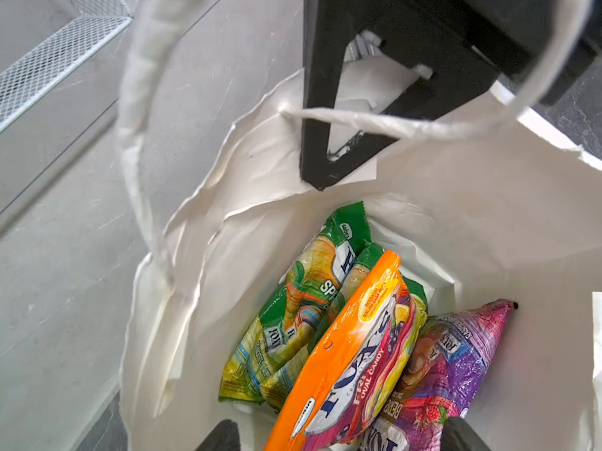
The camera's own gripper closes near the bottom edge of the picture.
Determine whether the purple packet seen at (446,382) is positioned to the right of the gripper in the frame. Write 1 for yes and 0 for no. Answer: 1
Estimate how much forward motion is left before the fingertips draw even with the purple packet seen at (446,382). Answer: Around 8.6 centimeters to go.
What is the remaining forward travel for the fingers to reach the orange packet seen at (348,362)? Answer: I'd say 7.6 centimeters.
How far should you strafe to line up with the orange packet seen at (348,362)? Answer: Roughly 0.5 centimeters right.
